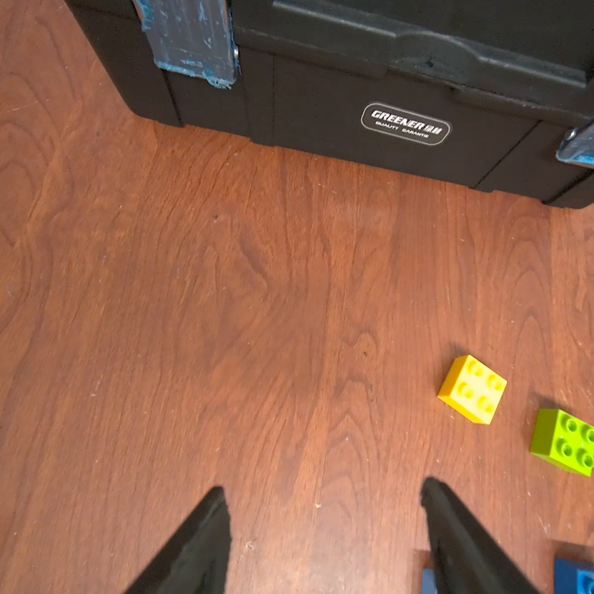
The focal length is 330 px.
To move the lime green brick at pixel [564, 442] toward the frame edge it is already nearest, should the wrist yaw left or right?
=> Left
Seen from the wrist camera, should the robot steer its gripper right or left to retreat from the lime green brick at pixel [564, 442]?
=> Left
